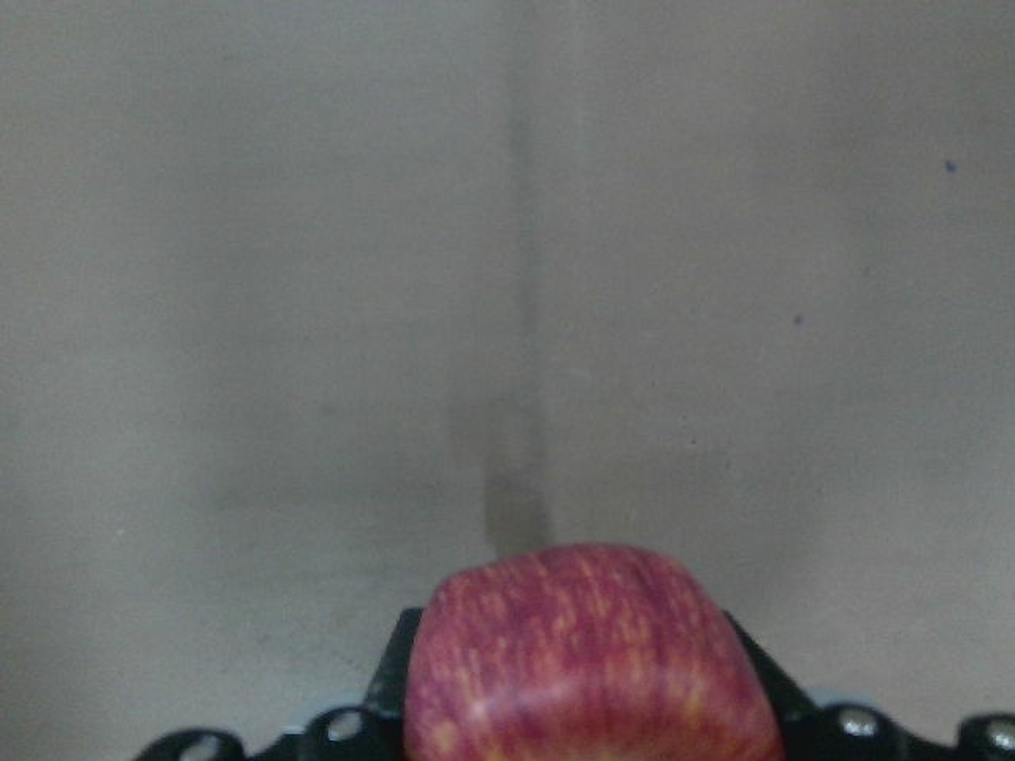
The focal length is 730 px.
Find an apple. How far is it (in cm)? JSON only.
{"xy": [573, 650], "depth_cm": 10.3}
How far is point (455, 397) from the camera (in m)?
0.174
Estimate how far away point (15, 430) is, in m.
0.181
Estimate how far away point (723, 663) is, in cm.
10.6
